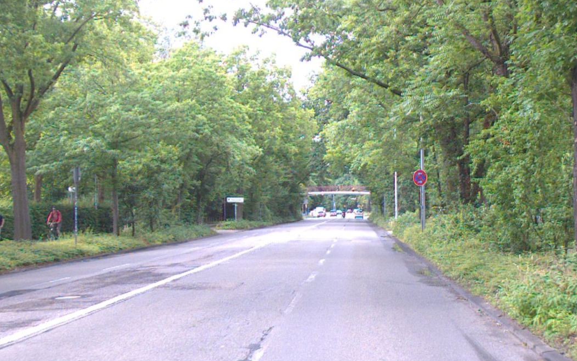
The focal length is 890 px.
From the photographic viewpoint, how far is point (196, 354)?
956cm

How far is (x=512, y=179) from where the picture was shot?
57.9 feet

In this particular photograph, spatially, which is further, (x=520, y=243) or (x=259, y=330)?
(x=520, y=243)

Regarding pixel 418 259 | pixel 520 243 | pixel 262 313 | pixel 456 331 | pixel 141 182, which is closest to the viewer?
pixel 456 331

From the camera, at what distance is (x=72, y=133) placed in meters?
43.5

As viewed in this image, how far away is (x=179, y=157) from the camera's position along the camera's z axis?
5775 cm

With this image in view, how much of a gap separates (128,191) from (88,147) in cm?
590

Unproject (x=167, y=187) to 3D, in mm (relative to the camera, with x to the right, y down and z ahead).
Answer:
(-6499, 365, 48933)

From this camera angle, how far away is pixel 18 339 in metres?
10.7

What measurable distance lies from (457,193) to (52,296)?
16.3 m

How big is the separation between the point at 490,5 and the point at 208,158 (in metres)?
44.1

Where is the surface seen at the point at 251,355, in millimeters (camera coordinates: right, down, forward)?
(-392, 1769, 9488)

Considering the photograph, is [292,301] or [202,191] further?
[202,191]

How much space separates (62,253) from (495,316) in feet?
72.5

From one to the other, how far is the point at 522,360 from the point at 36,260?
22986 millimetres

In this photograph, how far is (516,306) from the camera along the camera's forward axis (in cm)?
1150

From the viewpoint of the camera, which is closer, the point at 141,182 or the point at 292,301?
the point at 292,301

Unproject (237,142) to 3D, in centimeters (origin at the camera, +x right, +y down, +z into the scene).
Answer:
(-378, -275, 6799)

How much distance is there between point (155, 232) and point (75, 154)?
615 centimetres

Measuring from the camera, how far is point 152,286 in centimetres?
1791

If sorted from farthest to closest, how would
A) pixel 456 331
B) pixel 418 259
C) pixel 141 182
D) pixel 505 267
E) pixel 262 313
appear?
pixel 141 182 > pixel 418 259 > pixel 505 267 > pixel 262 313 > pixel 456 331

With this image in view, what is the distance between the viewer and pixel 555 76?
1255 cm

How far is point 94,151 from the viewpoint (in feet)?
133
